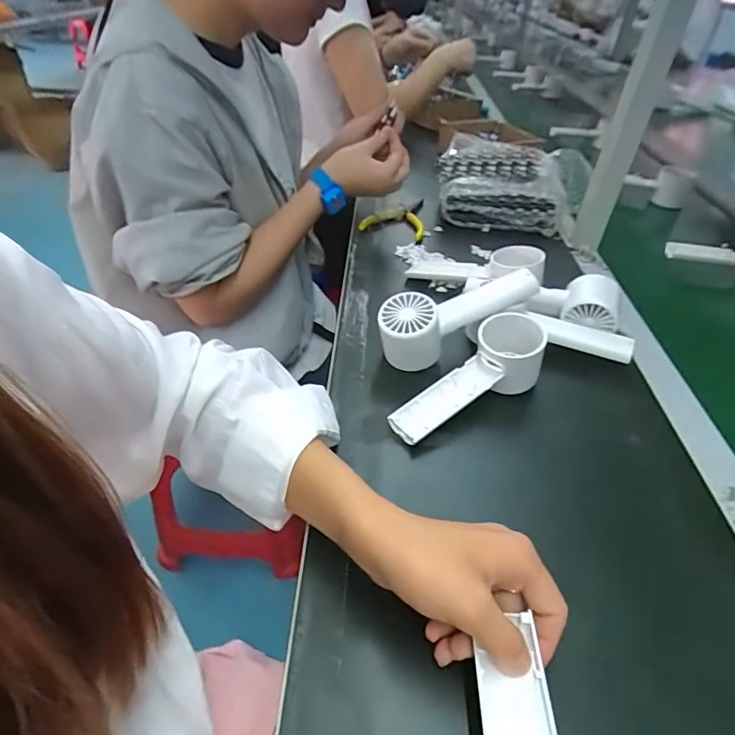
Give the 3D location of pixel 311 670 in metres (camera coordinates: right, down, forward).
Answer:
(-0.031, 0.169, 0.278)

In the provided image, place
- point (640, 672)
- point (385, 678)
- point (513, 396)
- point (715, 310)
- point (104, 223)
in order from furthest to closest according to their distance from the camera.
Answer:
point (715, 310)
point (104, 223)
point (513, 396)
point (640, 672)
point (385, 678)

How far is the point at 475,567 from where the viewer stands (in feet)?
0.828

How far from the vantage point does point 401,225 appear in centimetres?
75.9

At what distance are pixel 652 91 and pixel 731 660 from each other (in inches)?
21.44

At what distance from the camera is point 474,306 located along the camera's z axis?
1.529ft

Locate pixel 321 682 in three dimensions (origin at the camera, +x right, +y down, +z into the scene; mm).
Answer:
(-25, 174, 274)

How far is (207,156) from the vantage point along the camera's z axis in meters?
0.543

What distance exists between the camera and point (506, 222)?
2.381ft

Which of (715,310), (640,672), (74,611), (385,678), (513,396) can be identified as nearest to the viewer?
(74,611)

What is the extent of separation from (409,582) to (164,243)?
44.9 centimetres

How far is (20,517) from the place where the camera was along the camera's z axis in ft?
0.514

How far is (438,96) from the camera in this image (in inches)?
45.97

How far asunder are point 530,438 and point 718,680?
0.641 ft

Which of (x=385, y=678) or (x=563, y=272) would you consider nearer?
(x=385, y=678)

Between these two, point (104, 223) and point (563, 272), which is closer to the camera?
point (104, 223)

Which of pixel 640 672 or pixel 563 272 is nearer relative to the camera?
pixel 640 672

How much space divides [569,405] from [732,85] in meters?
1.596

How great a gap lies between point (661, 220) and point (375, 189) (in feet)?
1.814

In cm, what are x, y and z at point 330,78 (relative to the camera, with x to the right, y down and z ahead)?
(-7.5, -58.0, 99.8)

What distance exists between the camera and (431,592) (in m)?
0.249

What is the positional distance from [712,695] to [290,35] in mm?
714

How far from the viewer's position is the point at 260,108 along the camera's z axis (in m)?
0.673
